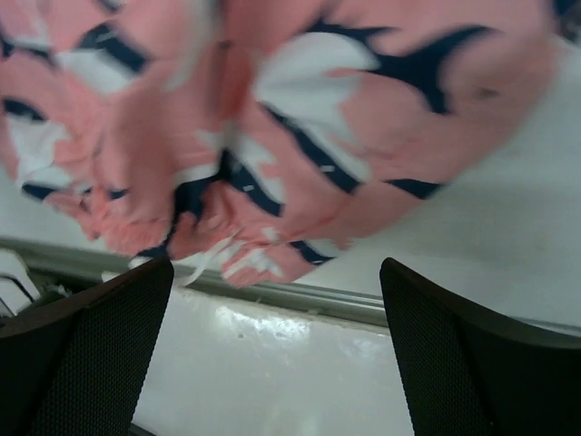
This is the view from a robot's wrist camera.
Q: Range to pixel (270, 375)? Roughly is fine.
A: It's 37 cm away.
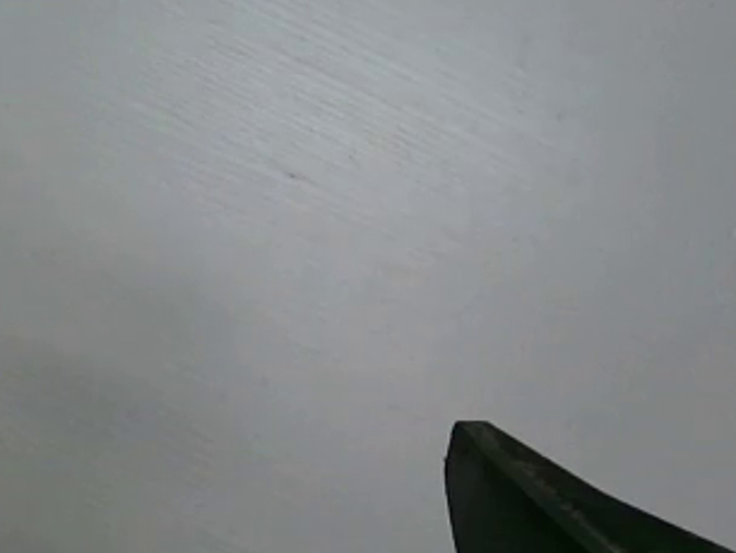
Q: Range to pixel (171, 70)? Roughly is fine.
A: It's 38 cm away.
